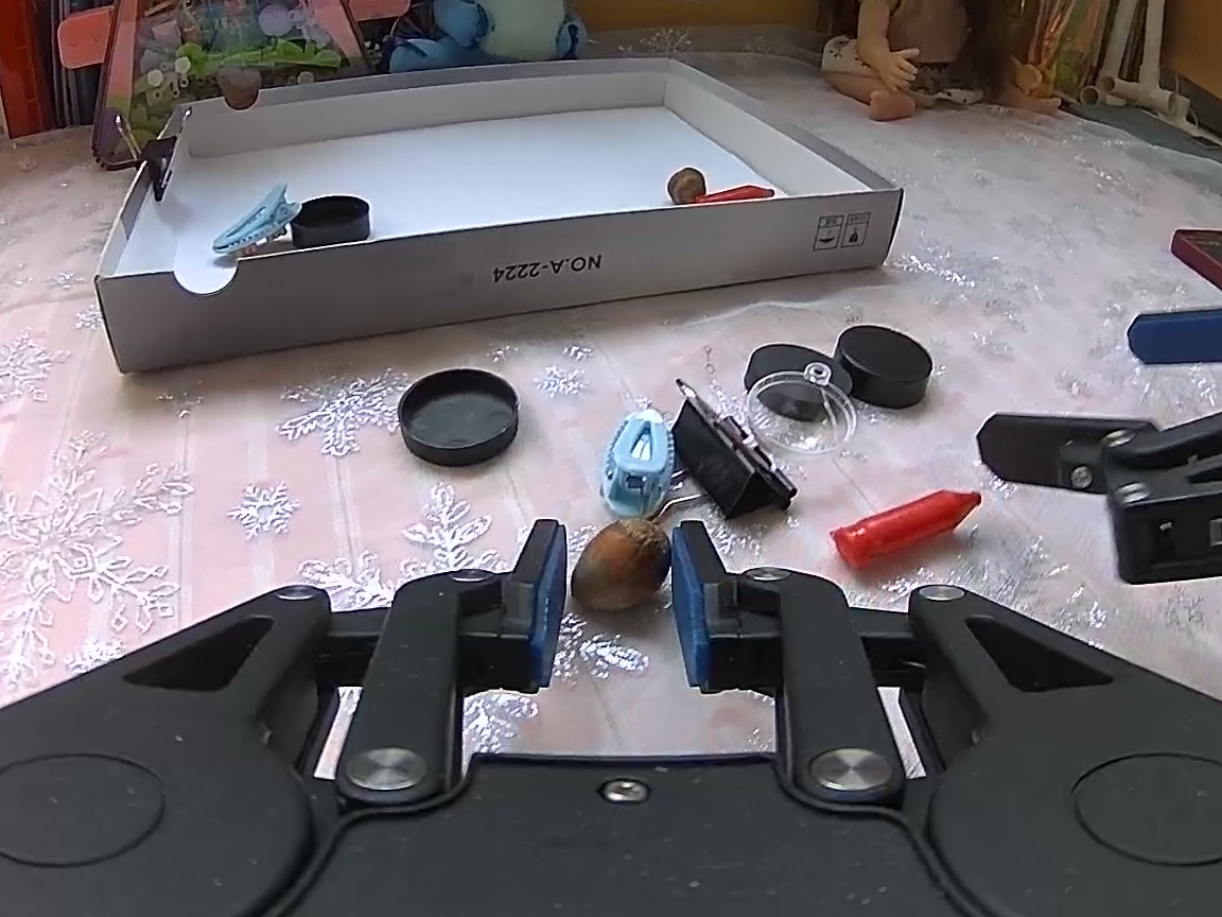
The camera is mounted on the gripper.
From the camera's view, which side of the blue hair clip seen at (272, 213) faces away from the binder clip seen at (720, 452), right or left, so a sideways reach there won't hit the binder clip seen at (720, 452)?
Left

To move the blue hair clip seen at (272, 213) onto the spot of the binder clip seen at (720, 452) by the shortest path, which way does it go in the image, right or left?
Right

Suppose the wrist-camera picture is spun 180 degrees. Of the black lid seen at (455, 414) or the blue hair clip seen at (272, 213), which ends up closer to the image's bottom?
The blue hair clip

